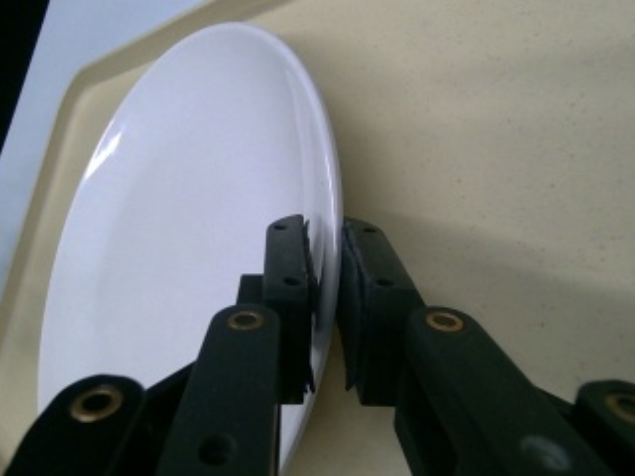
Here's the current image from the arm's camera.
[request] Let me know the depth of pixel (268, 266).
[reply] 8.3 centimeters
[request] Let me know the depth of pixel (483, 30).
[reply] 12.0 centimeters
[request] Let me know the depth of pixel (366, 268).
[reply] 7.9 centimeters
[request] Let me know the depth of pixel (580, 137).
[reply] 9.8 centimeters
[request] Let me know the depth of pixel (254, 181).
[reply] 15.4 centimeters
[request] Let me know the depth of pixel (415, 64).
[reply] 13.1 centimeters
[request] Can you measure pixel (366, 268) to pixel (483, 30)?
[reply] 8.2 centimeters
